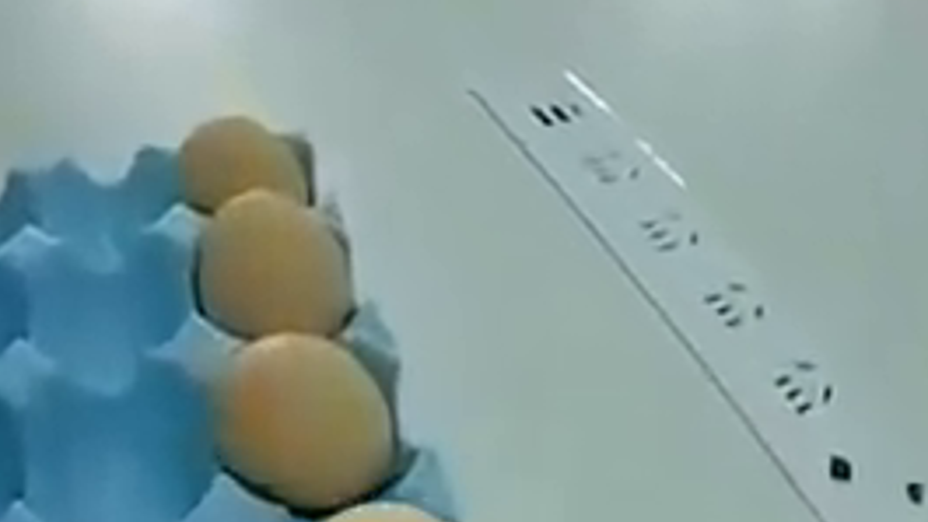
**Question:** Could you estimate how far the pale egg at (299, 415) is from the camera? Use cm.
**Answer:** 15.6

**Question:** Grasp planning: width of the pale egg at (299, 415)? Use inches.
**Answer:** 1.5

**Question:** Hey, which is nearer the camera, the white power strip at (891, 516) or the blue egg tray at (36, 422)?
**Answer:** blue egg tray

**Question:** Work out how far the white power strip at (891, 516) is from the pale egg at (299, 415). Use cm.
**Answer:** 19.4

